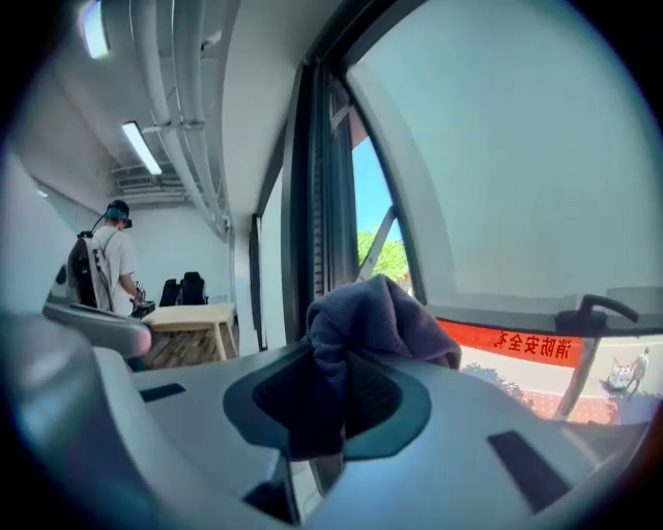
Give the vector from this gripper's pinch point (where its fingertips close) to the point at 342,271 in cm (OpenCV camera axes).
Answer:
(2.4, -4.1, 18.0)

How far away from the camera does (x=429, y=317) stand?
0.09 m

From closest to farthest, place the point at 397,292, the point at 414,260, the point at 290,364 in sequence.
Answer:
the point at 290,364 < the point at 397,292 < the point at 414,260

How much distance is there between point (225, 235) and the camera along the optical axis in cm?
292.3

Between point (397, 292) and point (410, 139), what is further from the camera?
point (410, 139)

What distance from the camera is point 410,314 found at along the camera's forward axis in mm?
91

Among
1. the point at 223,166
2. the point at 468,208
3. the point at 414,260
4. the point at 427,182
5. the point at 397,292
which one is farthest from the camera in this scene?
the point at 223,166

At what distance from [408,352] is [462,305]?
371 mm

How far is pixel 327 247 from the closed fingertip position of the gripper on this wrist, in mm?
166

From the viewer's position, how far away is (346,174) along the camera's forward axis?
0.32m

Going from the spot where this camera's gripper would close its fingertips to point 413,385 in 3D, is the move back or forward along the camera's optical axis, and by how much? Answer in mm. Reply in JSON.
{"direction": "back", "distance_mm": 56}

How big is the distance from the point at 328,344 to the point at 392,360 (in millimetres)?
39

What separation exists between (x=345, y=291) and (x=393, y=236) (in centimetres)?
32.8

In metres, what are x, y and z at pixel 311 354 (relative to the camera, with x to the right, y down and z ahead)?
(-0.014, 0.057, 0.091)

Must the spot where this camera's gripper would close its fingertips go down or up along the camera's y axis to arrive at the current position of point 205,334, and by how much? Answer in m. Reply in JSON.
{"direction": "down", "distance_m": 1.112}

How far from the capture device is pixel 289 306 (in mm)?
270

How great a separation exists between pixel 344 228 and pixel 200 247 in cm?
376.1

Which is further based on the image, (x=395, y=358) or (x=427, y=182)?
(x=427, y=182)

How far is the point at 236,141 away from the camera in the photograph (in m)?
0.64

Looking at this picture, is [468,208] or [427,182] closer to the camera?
[468,208]

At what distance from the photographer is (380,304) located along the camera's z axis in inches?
3.56

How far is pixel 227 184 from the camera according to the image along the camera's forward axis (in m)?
1.04

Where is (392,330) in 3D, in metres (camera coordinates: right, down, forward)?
(0.035, 0.039, 0.086)

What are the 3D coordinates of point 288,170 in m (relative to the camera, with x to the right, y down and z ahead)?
(-0.086, -0.183, 0.268)

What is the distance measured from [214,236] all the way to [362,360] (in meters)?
3.87

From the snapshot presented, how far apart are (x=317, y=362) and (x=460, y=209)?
379 millimetres

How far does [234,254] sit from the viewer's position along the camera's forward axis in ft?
8.09
